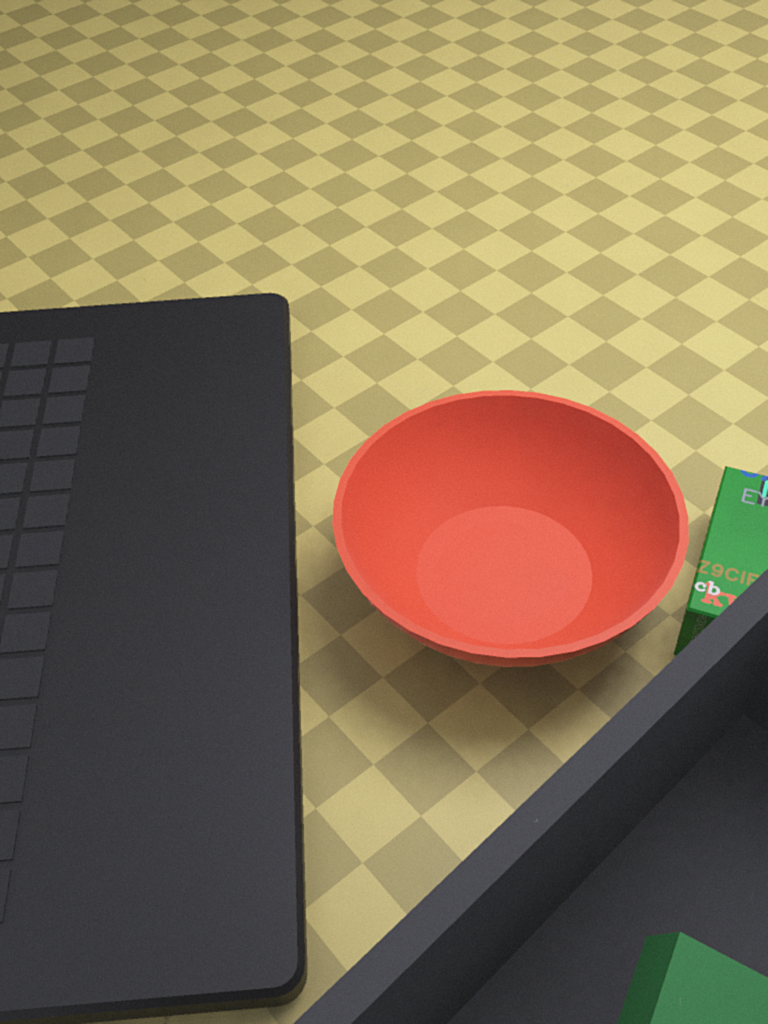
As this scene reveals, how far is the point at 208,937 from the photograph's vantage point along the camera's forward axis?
0.31 m

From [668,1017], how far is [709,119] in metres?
0.51

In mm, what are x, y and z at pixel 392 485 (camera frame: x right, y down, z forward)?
(3, -10, 414)

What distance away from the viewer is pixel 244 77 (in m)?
0.67

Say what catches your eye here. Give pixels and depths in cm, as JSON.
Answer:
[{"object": "bowl", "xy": [510, 526], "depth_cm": 42.1}]

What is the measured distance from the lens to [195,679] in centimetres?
37.1

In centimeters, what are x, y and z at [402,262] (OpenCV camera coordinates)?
(0.9, -12.3, 54.2)

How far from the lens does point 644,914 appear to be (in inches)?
12.70

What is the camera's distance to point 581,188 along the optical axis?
579 millimetres

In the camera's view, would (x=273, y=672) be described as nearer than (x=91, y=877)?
No

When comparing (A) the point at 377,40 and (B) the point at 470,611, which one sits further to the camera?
(A) the point at 377,40

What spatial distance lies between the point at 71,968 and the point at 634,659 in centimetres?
20.6

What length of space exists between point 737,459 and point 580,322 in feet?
0.34

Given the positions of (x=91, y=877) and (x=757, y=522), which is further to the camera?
(x=757, y=522)

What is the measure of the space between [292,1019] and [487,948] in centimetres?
6.3

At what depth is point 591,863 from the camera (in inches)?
12.74

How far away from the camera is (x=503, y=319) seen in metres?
0.51

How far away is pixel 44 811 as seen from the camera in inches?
13.42
